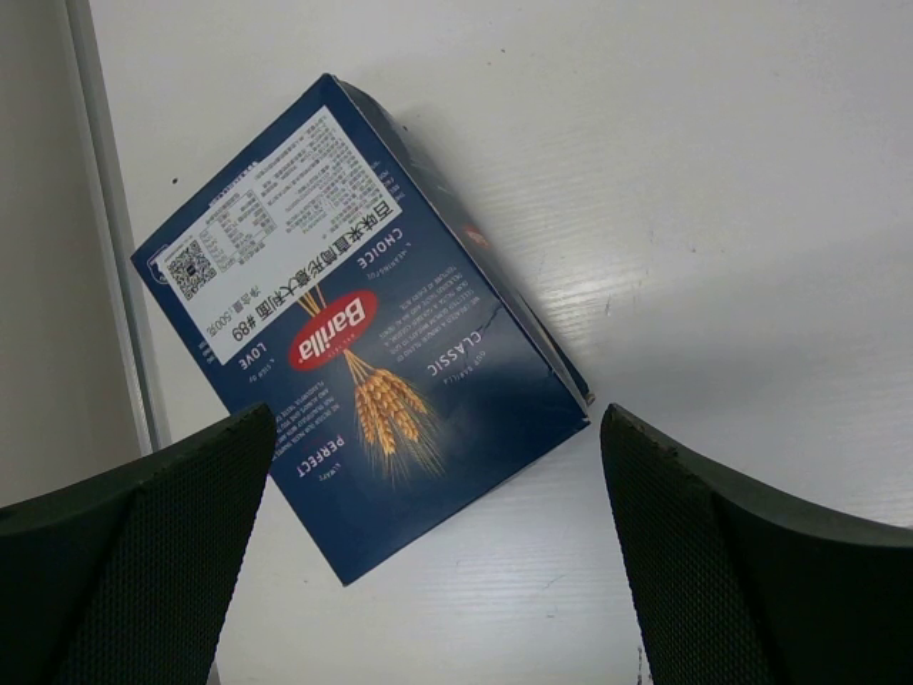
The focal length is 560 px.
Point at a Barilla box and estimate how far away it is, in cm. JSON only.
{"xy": [324, 278], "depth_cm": 25.0}
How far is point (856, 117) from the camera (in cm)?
25.9
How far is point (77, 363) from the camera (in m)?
0.380
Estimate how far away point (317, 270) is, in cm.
25.1
